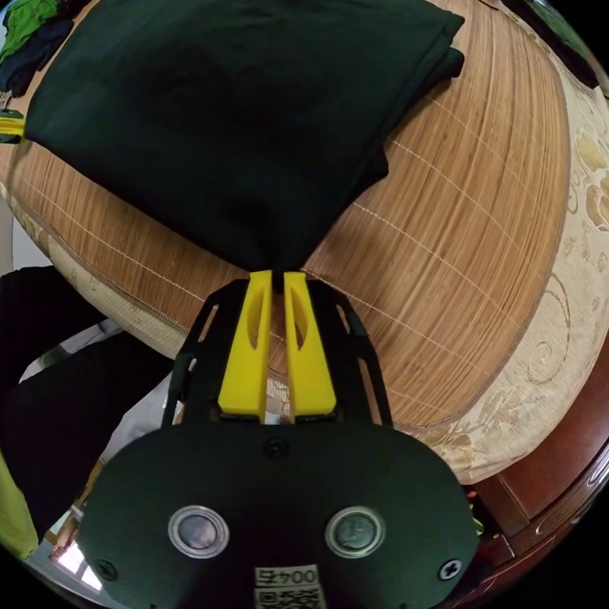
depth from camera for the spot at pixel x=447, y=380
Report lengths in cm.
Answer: 20.7
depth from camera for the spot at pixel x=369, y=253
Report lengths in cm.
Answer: 16.6
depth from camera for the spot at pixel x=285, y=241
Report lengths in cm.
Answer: 15.4
